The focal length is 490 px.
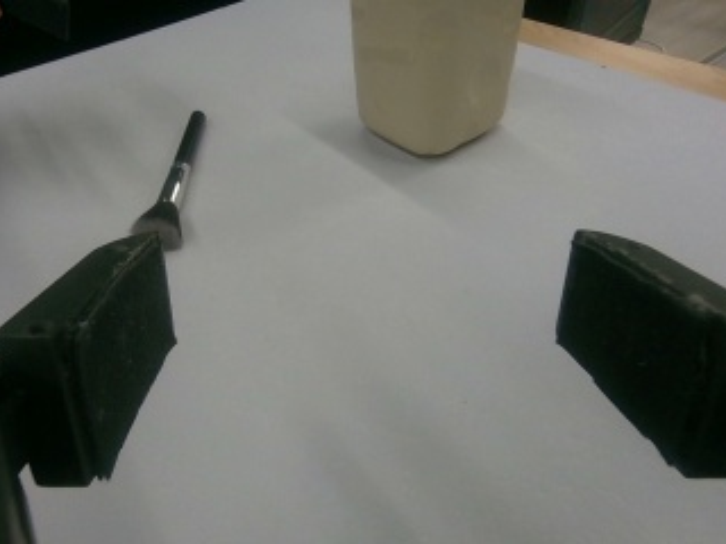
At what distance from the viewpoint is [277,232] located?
0.280 meters

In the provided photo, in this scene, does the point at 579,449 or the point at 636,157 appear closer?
the point at 579,449

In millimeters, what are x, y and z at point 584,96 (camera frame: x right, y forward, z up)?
(162, 372, 129)

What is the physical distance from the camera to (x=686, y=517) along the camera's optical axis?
0.166 metres

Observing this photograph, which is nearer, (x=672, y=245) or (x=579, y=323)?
(x=579, y=323)

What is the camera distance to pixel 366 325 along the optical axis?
0.754 feet

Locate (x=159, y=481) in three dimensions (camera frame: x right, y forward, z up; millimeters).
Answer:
(-77, 181, -80)

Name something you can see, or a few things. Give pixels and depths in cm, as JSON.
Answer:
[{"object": "cup", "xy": [434, 69], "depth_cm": 27.7}, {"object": "brush", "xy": [173, 189], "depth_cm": 30.0}]

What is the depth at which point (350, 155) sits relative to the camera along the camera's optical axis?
13.13 inches

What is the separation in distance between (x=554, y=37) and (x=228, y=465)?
503 mm

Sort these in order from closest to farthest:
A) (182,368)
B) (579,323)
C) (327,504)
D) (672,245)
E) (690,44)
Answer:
(579,323) < (327,504) < (182,368) < (672,245) < (690,44)

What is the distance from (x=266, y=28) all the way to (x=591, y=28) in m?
1.568

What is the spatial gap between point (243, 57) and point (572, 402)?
16.65 inches

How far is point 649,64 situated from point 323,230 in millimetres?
358

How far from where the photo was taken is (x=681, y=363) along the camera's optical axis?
0.074 metres

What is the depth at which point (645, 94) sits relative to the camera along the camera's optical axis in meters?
0.368

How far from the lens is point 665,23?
2.131m

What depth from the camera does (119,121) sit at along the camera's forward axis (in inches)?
15.35
